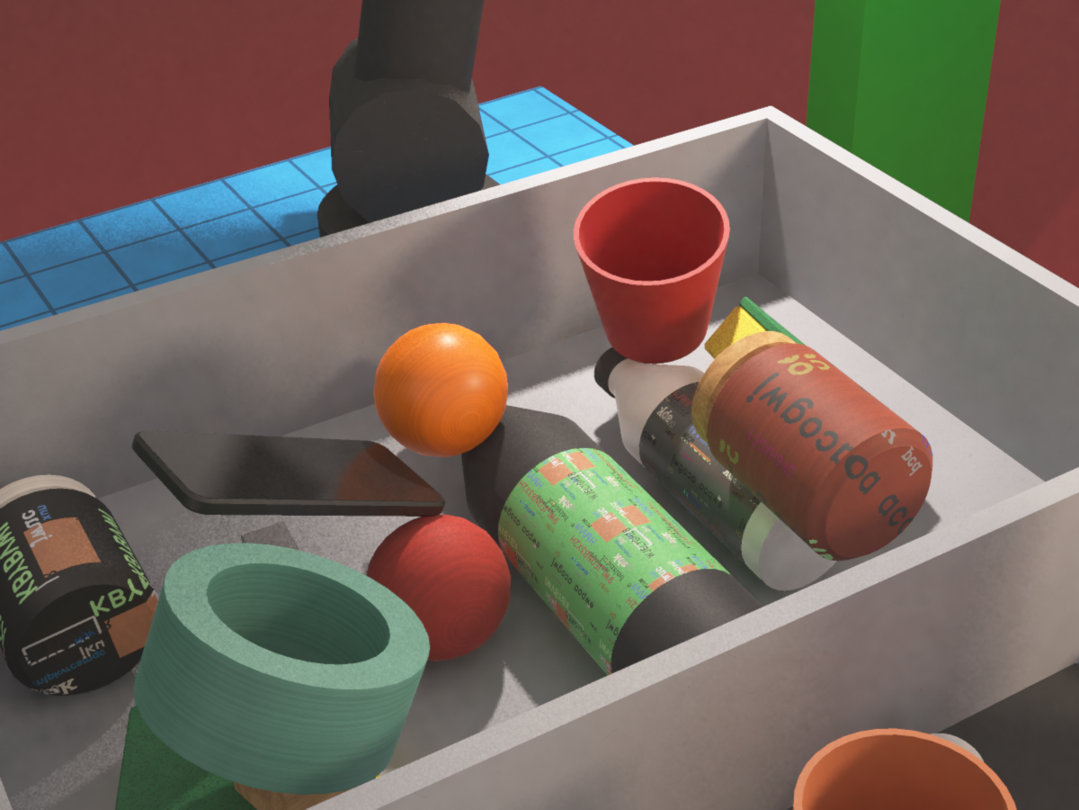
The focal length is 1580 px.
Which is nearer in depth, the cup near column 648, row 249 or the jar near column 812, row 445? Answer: jar
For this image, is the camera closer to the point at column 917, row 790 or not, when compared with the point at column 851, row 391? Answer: Yes
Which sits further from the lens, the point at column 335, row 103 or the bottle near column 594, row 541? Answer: point at column 335, row 103
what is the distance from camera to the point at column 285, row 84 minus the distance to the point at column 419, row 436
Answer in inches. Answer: 85.8
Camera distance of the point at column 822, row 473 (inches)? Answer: 28.2
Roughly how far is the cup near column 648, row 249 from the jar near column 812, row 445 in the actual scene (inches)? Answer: 9.8
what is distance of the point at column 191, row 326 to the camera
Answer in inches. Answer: 34.9
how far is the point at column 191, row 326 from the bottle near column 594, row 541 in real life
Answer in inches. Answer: 11.0
